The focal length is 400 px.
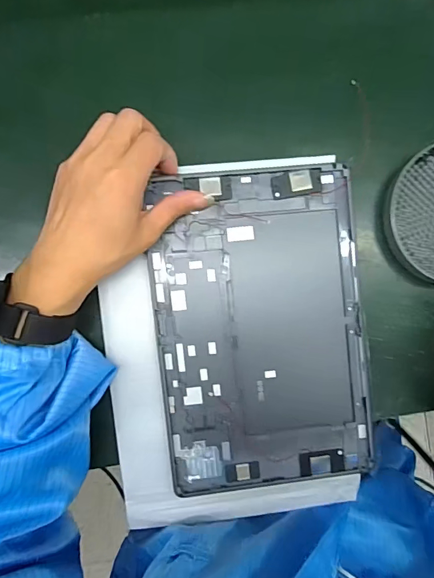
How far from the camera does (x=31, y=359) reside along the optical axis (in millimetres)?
271

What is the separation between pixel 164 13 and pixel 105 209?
0.555 ft

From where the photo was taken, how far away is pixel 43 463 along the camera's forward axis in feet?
0.901

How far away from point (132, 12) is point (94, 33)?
3.3cm

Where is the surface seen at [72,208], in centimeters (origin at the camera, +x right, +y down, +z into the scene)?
(-9.4, -5.3, 27.9)

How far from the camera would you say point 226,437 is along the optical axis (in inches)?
12.65

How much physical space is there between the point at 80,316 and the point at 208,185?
142mm

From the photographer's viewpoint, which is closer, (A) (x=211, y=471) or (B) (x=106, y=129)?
(B) (x=106, y=129)

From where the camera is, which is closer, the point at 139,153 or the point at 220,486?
the point at 139,153

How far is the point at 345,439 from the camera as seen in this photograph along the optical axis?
0.321 metres

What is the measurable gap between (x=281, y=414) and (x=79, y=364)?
0.162 m

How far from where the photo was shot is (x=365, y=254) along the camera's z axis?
0.334 meters

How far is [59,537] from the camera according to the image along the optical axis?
30.8 cm

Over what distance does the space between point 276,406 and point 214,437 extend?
0.057 m

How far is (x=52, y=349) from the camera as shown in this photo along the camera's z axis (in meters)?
0.286

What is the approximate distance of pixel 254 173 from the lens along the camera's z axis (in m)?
0.326

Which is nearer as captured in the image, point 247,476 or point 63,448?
point 63,448

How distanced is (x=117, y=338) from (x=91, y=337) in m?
0.020

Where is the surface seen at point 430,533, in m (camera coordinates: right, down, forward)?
(0.182, 0.209, 0.314)

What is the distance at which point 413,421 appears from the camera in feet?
1.938

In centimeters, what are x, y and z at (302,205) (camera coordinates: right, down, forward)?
(7.1, -6.7, 32.4)
